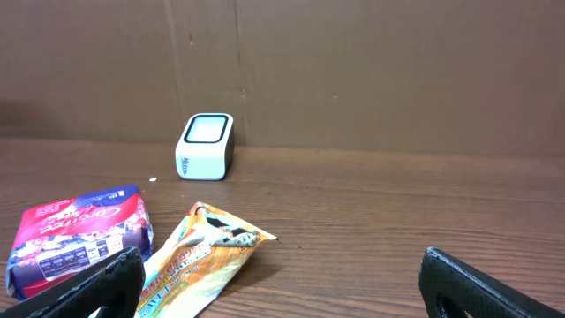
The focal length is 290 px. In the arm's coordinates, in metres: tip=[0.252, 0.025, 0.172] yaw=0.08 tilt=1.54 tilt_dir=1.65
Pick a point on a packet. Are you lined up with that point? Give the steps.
Packet: at (213, 242)
Going straight down, the gripper lands: below the image
Error right in the image ≈ -0.073 m
Error up in the image ≈ 0.156 m
Image right, in the arm's axes = (cos(yaw), sin(yaw)) = (cos(0.08), sin(0.08)) = (0.997, 0.080)
Image up, in the arm's axes = (-sin(yaw), cos(yaw)) = (-0.080, 0.997)
Move = error right · image right + error up · image up = -0.073 · (0.997, 0.080) + 0.156 · (-0.080, 0.997) = (-0.085, 0.150) m
Goal = tip + move = (0.252, 0.025) + (-0.085, 0.150) = (0.167, 0.175) m
Distance to move = √((-0.085)² + 0.150²) = 0.172 m
Lined up (within 0.02 m)? 0.172 ≥ 0.02, so no
